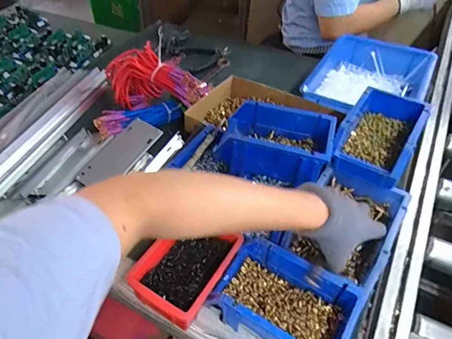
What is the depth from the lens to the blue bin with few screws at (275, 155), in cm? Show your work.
Edge pixels: (223, 133), (332, 154)
Real span across the line of sight ≈ 16.5 cm
Span in the image = √((332 - 223)² + (154 - 133)²) = 111 px
Focal length ≈ 360 px
Depth = focal length · real span / span in the image = 360 · 16.5 / 111 = 53.5 cm
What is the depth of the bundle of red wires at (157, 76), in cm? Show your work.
Edge pixels: (110, 85), (209, 85)
Real span across the line of sight ≈ 20.9 cm
Span in the image = 209 - 110 = 99 px
Depth = focal length · real span / span in the image = 360 · 20.9 / 99 = 76.0 cm
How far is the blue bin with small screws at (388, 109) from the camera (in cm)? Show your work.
Edge pixels: (394, 95), (360, 178)
Real span across the line of sight ≈ 14.0 cm
Span in the image = √((394 - 360)² + (178 - 95)²) = 90 px
Depth = focal length · real span / span in the image = 360 · 14.0 / 90 = 56.0 cm
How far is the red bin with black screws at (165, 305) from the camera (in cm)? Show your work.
Edge pixels: (239, 234), (179, 328)
Real span across the line of sight ≈ 15.3 cm
Span in the image = √((239 - 179)² + (328 - 234)²) = 112 px
Depth = focal length · real span / span in the image = 360 · 15.3 / 112 = 49.2 cm
